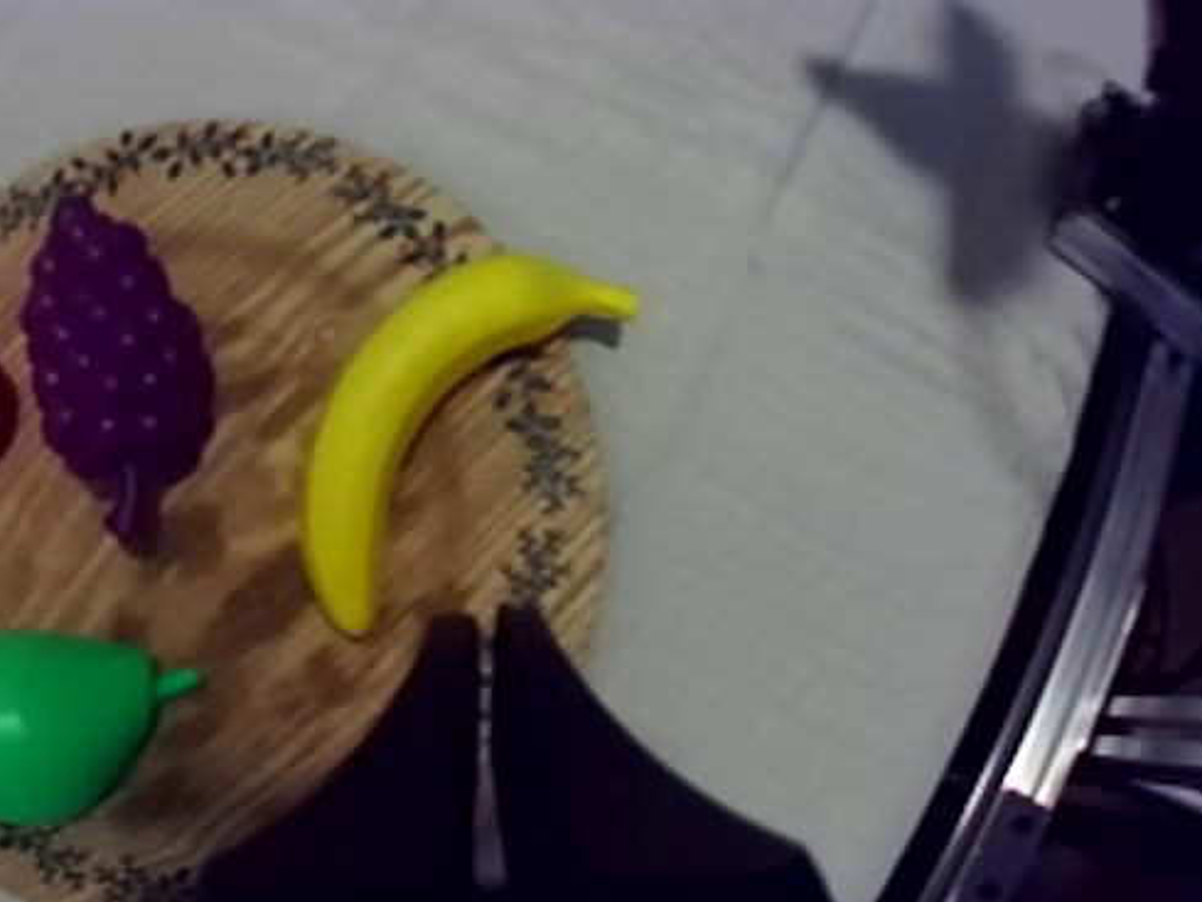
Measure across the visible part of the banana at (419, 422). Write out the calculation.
True size ≈ 13.8 cm
Endpoints: (304, 557), (555, 264)
Size in pixels = √((555 − 304)² + (557 − 264)²) = 386 px
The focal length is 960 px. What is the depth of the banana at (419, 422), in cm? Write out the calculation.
Distance from the camera = focal length × true size / size in pixels = 960 × 13.8 / 386 = 34.3 cm
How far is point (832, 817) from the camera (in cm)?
32.3
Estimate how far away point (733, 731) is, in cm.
33.3
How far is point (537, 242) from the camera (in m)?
0.380
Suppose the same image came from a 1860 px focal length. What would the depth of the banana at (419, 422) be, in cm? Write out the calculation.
Distance from the camera = focal length × true size / size in pixels = 1860 × 13.8 / 386 = 66.5 cm
